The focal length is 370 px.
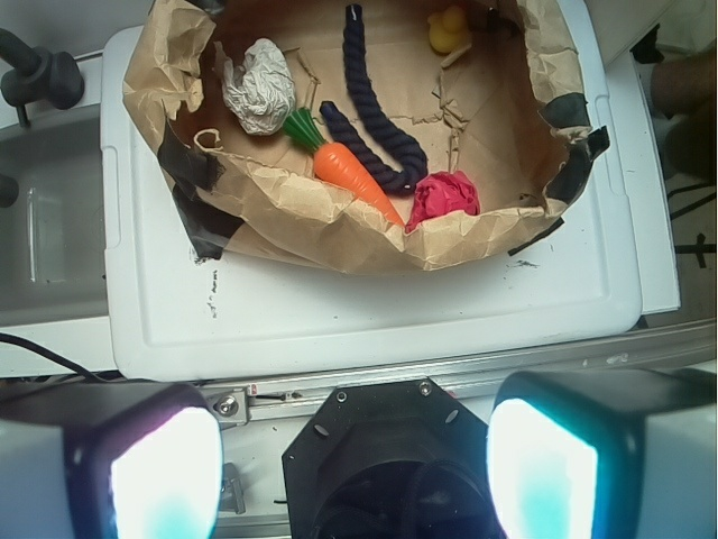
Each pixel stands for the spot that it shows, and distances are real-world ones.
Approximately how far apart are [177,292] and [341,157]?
0.163m

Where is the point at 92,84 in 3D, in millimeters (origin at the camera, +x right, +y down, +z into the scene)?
(-222, -169, 309)

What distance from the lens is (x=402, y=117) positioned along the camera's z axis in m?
0.291

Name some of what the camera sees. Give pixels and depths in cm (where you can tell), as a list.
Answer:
- brown paper nest (325,231)
- red paper wad (443,199): 26.9 cm
- yellow duck (449,27): 27.4 cm
- white paper (259,88): 25.1 cm
- toy carrot (344,165): 26.3 cm
- dark blue rope (375,111)

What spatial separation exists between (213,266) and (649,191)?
0.363 metres

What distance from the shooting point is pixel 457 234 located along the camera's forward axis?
186 mm

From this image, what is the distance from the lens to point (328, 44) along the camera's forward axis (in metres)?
0.291

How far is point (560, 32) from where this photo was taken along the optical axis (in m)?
0.186

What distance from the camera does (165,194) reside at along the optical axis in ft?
0.957

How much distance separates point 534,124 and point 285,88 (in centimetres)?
18.0

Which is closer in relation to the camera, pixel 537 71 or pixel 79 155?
pixel 537 71

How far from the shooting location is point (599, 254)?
28.5 centimetres

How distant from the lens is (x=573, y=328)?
281 millimetres

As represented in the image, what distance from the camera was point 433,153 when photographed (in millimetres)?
288

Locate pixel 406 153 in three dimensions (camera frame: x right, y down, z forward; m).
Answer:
(0.050, -0.092, 0.279)

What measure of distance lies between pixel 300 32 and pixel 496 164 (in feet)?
0.619

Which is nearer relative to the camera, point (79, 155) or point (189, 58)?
point (189, 58)
